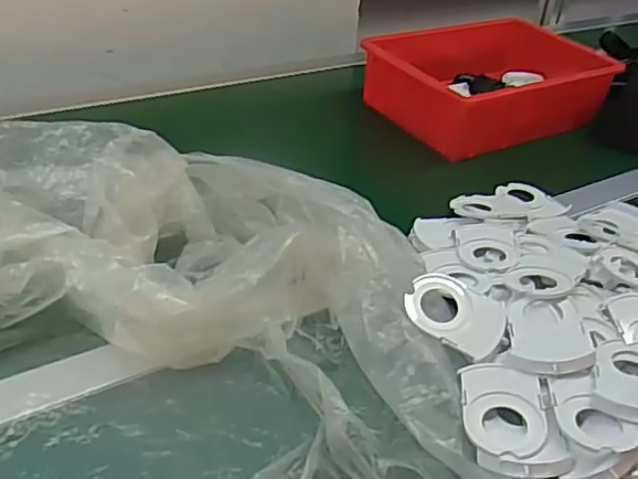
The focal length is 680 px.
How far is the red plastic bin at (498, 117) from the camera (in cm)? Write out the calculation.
Edge pixels: (363, 100), (624, 65)
Physical size ~ 33.6 cm
Size in the image = sqrt((624 - 363)**2 + (100 - 65)**2) = 263 px
Depth = focal length * physical size / size in the image = 680 * 33.6 / 263 = 86.9 cm
